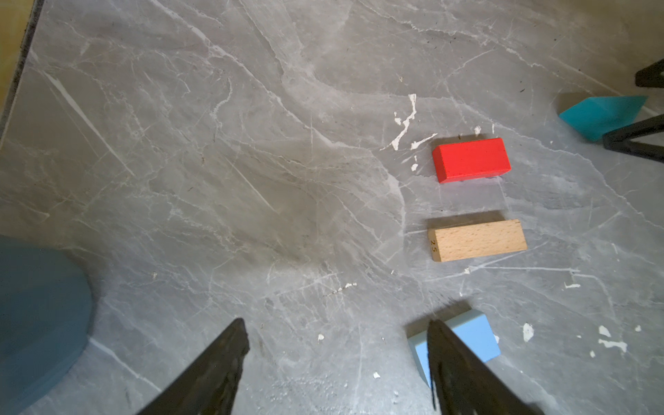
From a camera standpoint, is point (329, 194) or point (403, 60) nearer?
point (329, 194)

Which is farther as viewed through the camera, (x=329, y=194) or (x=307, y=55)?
(x=307, y=55)

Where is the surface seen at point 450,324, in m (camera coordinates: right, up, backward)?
(0.090, -0.087, -0.177)

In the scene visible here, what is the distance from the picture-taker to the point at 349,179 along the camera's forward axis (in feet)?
0.679

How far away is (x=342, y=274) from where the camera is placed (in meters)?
0.189

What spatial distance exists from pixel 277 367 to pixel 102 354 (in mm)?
127

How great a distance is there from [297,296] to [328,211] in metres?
0.069

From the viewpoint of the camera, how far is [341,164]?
0.209 m

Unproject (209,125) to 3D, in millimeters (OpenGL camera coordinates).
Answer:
(-112, 65, -210)

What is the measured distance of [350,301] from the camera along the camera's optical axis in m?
0.185

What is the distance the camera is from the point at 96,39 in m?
0.221

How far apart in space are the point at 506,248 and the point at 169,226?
0.274 meters

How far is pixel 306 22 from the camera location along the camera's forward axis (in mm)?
240

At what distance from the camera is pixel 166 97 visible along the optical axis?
0.700 ft

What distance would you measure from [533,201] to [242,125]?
273 millimetres

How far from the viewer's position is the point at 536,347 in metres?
0.184

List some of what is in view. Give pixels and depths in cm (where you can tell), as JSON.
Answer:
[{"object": "plant pot", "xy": [38, 324]}, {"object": "teal triangle", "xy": [597, 113], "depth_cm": 21.0}, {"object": "light blue block", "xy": [474, 336], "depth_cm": 17.0}]
